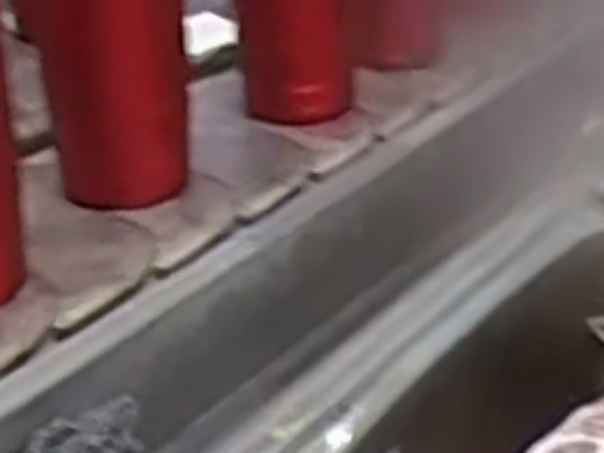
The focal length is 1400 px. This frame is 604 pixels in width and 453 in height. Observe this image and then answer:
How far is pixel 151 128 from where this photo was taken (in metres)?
0.791

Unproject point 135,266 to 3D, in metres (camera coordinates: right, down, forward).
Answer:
(-0.084, 0.020, 0.711)

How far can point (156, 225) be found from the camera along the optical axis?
760 millimetres

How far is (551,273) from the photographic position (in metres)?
0.803

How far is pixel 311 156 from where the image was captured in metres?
0.848

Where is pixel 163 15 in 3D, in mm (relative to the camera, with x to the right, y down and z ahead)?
(-77, -117, 769)

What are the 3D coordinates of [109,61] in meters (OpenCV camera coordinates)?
(-0.105, -0.091, 0.766)

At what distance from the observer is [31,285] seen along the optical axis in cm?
70.0

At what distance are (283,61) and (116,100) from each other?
14.4cm

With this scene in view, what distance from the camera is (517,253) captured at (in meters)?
0.808

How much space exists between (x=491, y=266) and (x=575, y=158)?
0.278ft

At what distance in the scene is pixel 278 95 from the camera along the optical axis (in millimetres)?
903

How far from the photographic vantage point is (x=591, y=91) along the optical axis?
0.791 metres

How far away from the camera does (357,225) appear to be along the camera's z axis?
2.579 ft

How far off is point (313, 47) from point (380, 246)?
13.4cm
